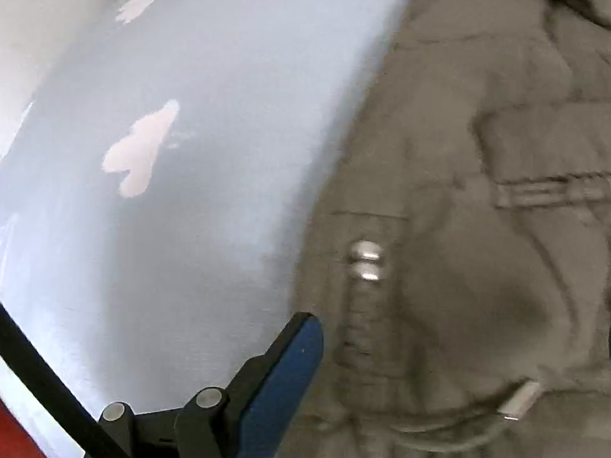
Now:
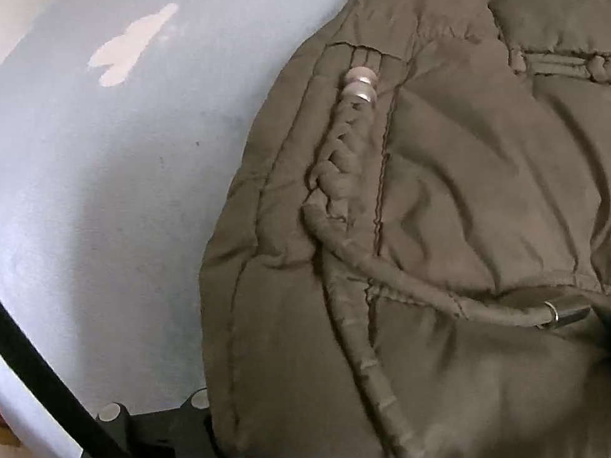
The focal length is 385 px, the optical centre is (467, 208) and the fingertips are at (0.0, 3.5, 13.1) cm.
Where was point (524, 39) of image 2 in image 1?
[505, 170]
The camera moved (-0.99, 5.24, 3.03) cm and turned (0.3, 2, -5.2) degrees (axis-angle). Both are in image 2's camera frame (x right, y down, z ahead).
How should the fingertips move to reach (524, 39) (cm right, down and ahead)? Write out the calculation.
Match in image 1: (505, 170)
Lens distortion: too large to triangulate
Depth by eye ≈ 13.8 cm
Right of the camera ≈ 2.2 cm
Down from the camera ≈ -6.6 cm
Offset = (right, down, depth) - fingertips = (2.2, -6.6, 13.8) - (0.0, 3.5, 13.1) = (2.2, -10.1, 0.7) cm
Would closing now pinch that exact spot? no
